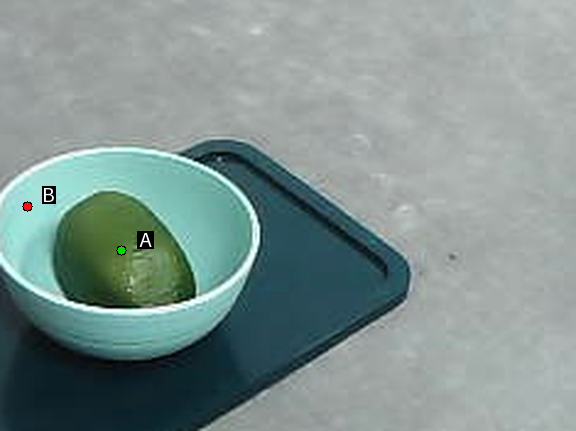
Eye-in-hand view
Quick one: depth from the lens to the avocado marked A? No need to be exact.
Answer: 0.52 m
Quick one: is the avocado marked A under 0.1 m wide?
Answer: yep
